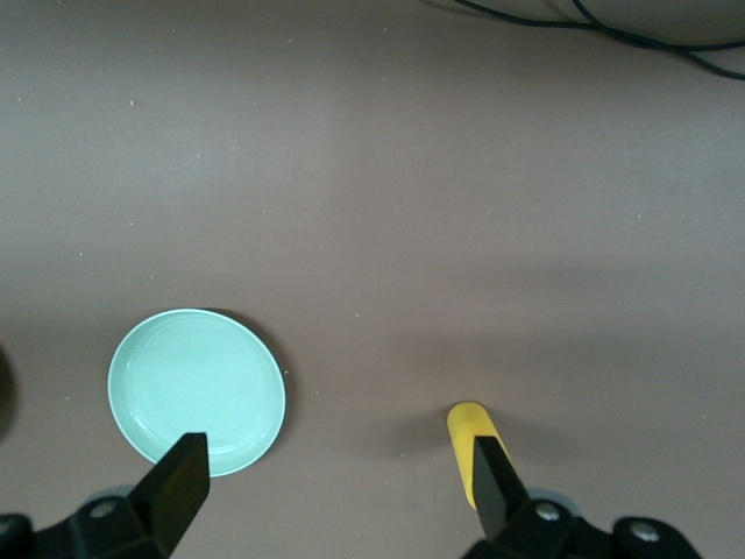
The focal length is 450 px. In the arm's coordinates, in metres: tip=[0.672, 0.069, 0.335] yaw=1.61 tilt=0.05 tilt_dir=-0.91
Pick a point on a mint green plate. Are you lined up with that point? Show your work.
Mint green plate: pixel (190, 372)
Going straight down, the gripper lands at: (374, 291)
Offset right in the picture ≈ -0.211 m
Offset up in the picture ≈ -0.092 m
Picture right, in the arm's axes = (cos(yaw), sin(yaw)) = (cos(1.61), sin(1.61)) = (-0.039, 0.999)
Picture up, in the arm's axes = (-sin(yaw), cos(yaw)) = (-0.999, -0.039)
Move = offset right * picture right + offset up * picture up = -0.211 * (-0.039, 0.999) + (-0.092) * (-0.999, -0.039) = (0.100, -0.207) m
Goal = tip + move = (0.672, 0.069) + (0.100, -0.207) = (0.772, -0.138) m
Length of the move = sqrt(0.100^2 + (-0.207)^2) = 0.230 m
Lined up (within 0.02 m)? 0.230 >= 0.02, so no
